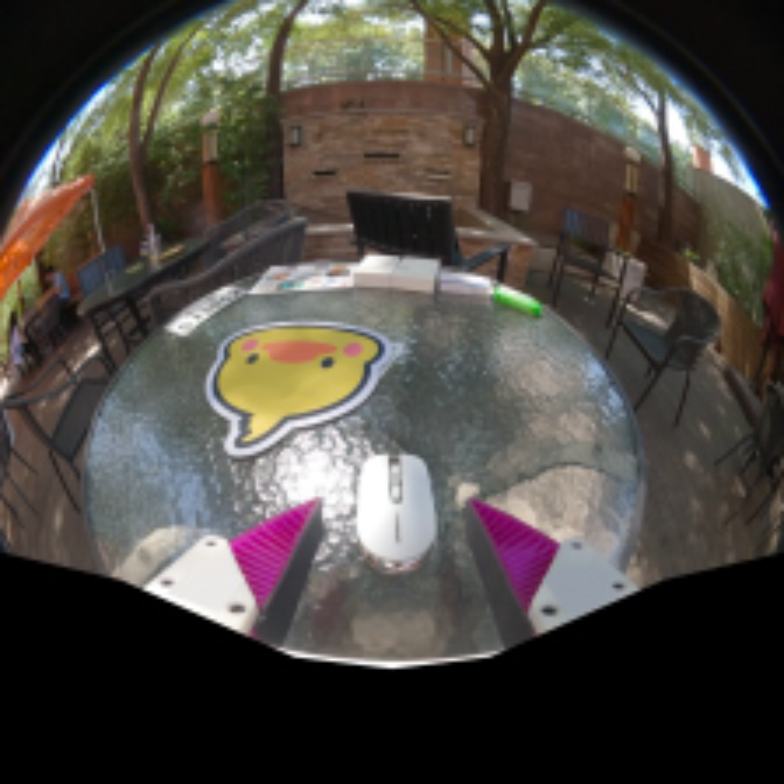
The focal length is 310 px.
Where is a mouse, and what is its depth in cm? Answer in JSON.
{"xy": [397, 509], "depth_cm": 20.8}
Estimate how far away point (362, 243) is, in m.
1.195
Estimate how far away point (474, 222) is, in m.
3.033
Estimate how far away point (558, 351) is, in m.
0.410
